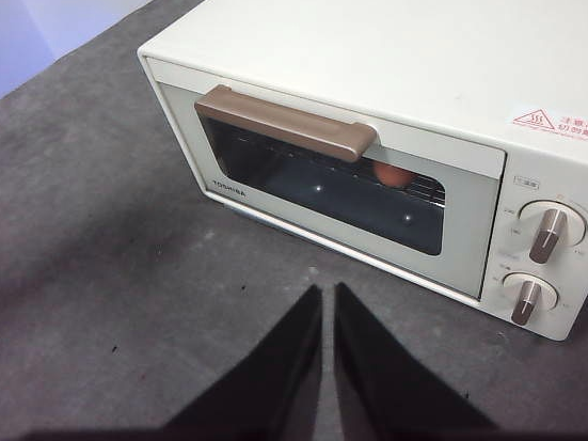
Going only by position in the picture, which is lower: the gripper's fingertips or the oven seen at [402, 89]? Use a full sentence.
The gripper's fingertips are lower in the picture.
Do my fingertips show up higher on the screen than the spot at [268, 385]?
Yes.
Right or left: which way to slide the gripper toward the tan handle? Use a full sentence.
To reach the tan handle, the hand has to go left.
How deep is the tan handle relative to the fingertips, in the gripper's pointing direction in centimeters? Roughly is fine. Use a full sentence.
The approach depth from the fingertips to the tan handle is about 21 centimeters.
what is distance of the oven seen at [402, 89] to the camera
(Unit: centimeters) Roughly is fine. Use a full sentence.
Relative to the camera, the oven sits at a depth of 31 centimeters.
